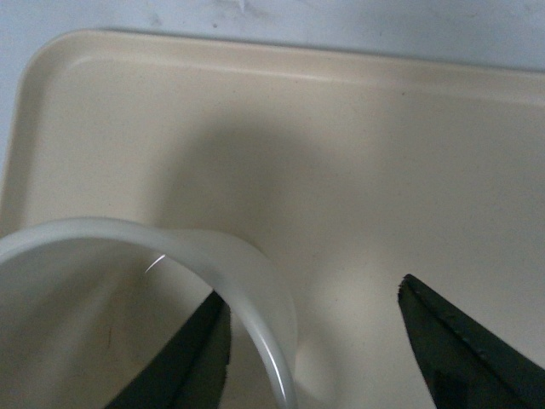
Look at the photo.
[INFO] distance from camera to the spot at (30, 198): 6.7 inches
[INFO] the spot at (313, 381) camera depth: 6.1 inches
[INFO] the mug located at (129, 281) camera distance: 6.3 inches
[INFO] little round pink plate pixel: No little round pink plate in view
